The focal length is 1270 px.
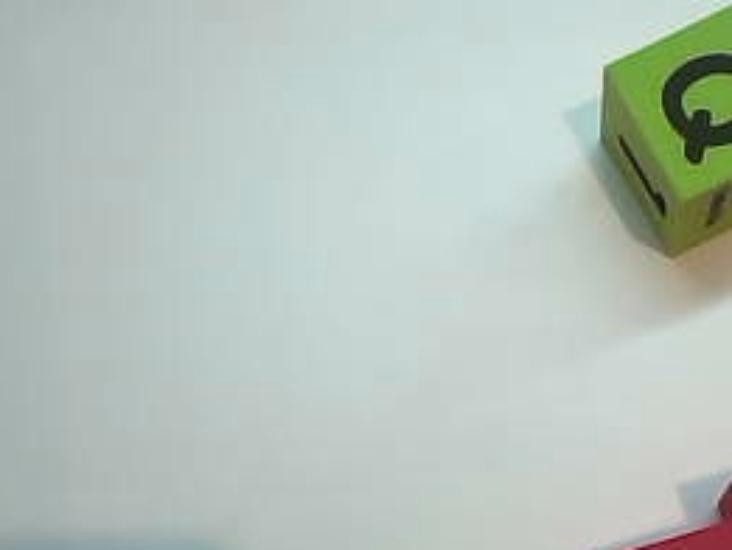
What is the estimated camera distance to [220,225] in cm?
43.8

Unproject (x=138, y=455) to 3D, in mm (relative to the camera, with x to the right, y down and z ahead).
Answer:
(-70, 57, 416)

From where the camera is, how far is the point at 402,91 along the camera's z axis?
44.4 centimetres

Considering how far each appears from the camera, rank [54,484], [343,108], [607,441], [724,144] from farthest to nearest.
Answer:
[343,108]
[54,484]
[607,441]
[724,144]

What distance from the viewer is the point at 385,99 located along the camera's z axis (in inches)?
17.48

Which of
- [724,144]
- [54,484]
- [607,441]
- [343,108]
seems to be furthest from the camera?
[343,108]

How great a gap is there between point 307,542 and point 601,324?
115 millimetres

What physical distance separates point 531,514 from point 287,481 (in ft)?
0.253

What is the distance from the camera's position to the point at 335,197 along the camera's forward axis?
0.435 meters

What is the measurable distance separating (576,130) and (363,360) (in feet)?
0.349

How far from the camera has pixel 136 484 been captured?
0.414 meters

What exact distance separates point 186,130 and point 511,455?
0.522 feet

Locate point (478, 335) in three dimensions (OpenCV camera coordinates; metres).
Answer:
(0.036, 0.019, 0.411)

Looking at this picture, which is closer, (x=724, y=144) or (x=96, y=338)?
(x=724, y=144)

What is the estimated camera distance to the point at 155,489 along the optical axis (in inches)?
16.22

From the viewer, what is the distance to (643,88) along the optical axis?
37.5 cm

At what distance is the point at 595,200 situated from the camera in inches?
16.52

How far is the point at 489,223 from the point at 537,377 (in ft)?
0.182

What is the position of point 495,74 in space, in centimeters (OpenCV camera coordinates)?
(4.4, -6.9, 44.1)

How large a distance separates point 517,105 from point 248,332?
11.8 cm

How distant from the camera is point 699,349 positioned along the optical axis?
15.64 inches

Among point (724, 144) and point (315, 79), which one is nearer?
point (724, 144)
